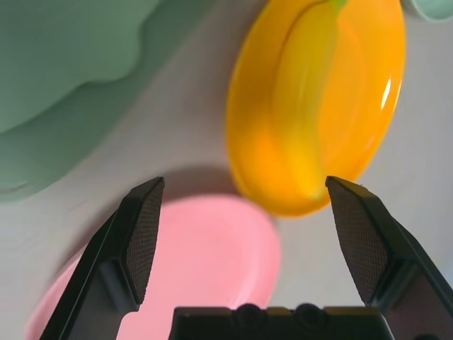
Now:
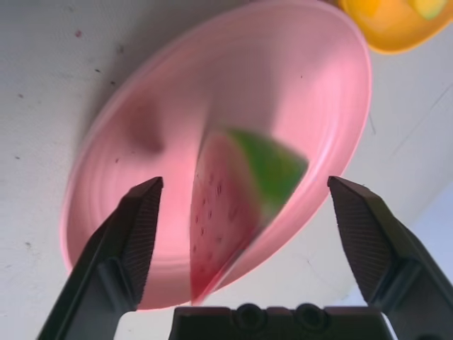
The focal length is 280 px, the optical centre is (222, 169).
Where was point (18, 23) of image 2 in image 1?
[41, 190]
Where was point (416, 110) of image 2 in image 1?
[327, 251]
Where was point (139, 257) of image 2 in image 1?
on the gripper
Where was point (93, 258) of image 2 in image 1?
on the gripper
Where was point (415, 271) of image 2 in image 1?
on the gripper
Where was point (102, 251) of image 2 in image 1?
on the gripper
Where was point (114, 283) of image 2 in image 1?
on the gripper
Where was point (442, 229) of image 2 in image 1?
out of view
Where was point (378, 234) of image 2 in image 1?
on the gripper
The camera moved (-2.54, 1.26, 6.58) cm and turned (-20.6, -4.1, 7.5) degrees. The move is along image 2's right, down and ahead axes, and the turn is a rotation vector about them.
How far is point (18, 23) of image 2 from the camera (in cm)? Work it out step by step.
In image 1: (41, 190)
Lens distortion: small
Without the rotation = (41, 190) rotated by (20.6, 4.1, -7.5) degrees = (62, 111)
Shift in y = 111 − 23 = 88 px
Pixels from centre = 111 − 169 = -58 px
Depth = (focal length × move down − pixels from centre × move ahead) ÷ shift = (280 × 1.26 − (-58) × 6.58) ÷ 88 = (352.8 − (-381.64)) ÷ 88 = 734.44 ÷ 88 = 8.3 cm
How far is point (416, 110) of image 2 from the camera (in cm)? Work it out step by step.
In image 1: (327, 251)
Lens distortion: small
Without the rotation = (327, 251) rotated by (20.6, 4.1, -7.5) degrees = (350, 134)
Shift in x = 350 − 416 = -66 px
Pixels from centre = 350 − 222 = 128 px
Depth = (focal length × move right − pixels from centre × move ahead) ÷ shift = (280 × (-2.54) − 128 × 6.58) ÷ (-66) = (-711.2 − 842.24) ÷ (-66) = -1553.44 ÷ (-66) = 23.5 cm
